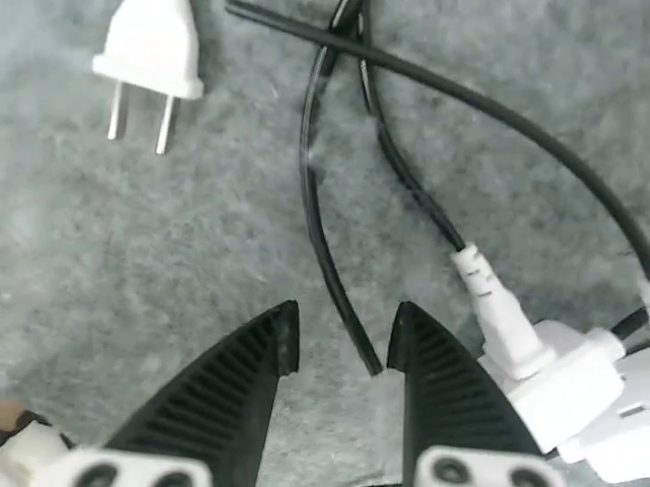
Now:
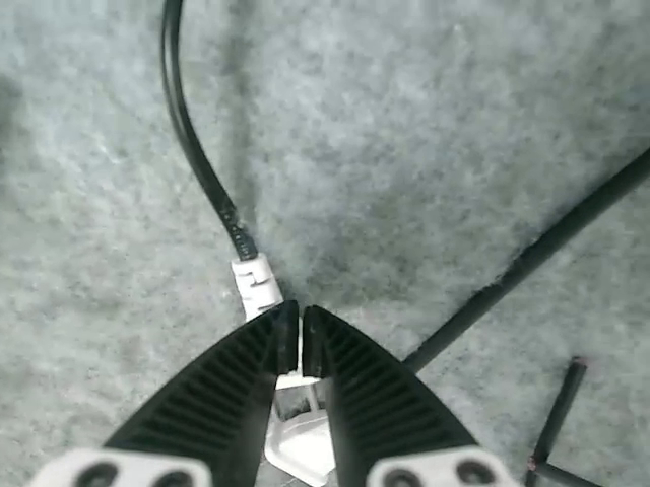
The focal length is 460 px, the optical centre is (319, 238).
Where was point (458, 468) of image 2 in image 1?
on the gripper
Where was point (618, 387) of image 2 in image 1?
out of view
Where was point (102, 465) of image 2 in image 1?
on the gripper
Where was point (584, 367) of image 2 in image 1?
out of view
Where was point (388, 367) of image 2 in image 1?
on the gripper
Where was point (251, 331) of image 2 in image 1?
on the gripper
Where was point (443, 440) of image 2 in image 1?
on the gripper
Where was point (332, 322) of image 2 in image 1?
on the gripper
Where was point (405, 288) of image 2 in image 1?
out of view
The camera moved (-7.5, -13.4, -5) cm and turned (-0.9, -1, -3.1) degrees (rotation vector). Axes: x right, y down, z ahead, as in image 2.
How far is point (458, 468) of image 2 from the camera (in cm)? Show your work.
Same point in image 1: it moves with the camera, so can't triangulate
Depth by eye ≈ 7.4 cm
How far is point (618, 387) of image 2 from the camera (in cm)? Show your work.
Same point in image 1: out of view, so can't triangulate
Depth by eye ≈ 14.9 cm
